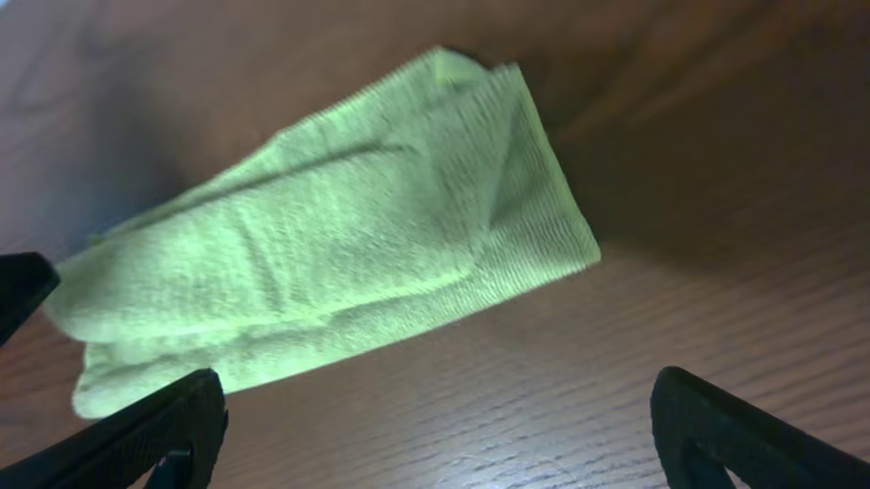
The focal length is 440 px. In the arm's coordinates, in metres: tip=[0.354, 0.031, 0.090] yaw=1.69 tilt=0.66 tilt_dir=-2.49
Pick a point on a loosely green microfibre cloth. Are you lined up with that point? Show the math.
Loosely green microfibre cloth: pixel (397, 218)
Spot straight below the gripper: (518, 353)
Offset right in the picture ≈ -0.055 m
Offset up in the picture ≈ 0.060 m
Picture right, in the arm's axes = (cos(yaw), sin(yaw)) = (cos(1.69), sin(1.69)) = (-0.119, 0.993)
Picture up, in the arm's axes = (-sin(yaw), cos(yaw)) = (-0.993, -0.119)
Move = offset right × picture right + offset up × picture up = -0.055 × (-0.119, 0.993) + 0.060 × (-0.993, -0.119) = (-0.053, -0.062) m
Goal = tip + move = (0.354, 0.031) + (-0.053, -0.062) = (0.301, -0.031) m
Distance to move = √((-0.053)² + (-0.062)²) = 0.082 m
Lined up (within 0.02 m)? 0.082 ≥ 0.02, so no
